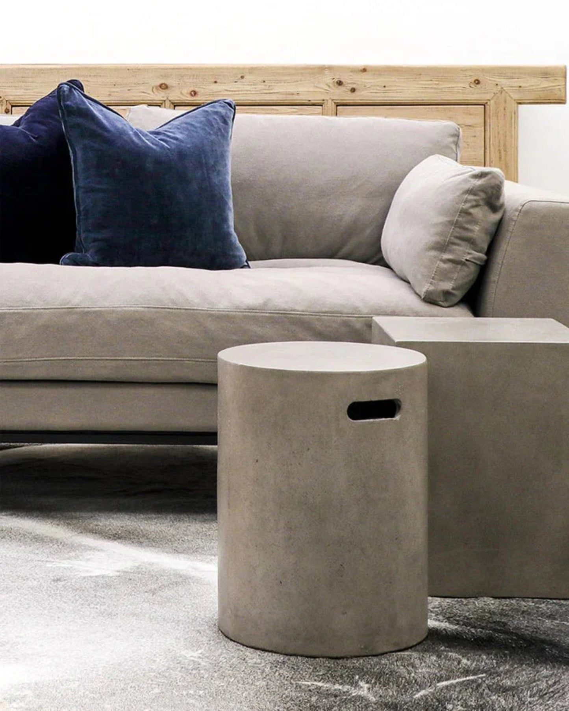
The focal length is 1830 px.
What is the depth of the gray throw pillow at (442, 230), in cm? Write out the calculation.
Endpoints: (476, 167), (425, 302)
Actual span ~ 32.0 cm
Span in pixels = sqrt((476 - 425)**2 + (302 - 167)**2) = 144 px
Depth = focal length * actual span / span in pixels = 1830 * 32.0 / 144 = 406.7 cm
